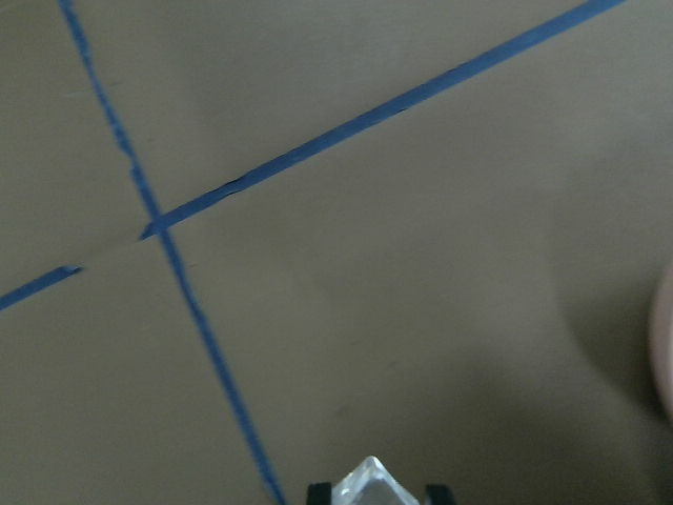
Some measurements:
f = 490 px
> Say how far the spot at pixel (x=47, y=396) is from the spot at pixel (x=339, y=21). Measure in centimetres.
36.6 cm.
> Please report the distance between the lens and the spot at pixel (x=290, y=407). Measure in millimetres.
347 mm.
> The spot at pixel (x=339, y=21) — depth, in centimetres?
32.6 cm.
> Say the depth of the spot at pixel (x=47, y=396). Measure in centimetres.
39.3 cm.
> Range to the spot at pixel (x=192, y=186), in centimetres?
35.5 cm.
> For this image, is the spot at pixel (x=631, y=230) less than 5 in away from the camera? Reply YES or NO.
NO.
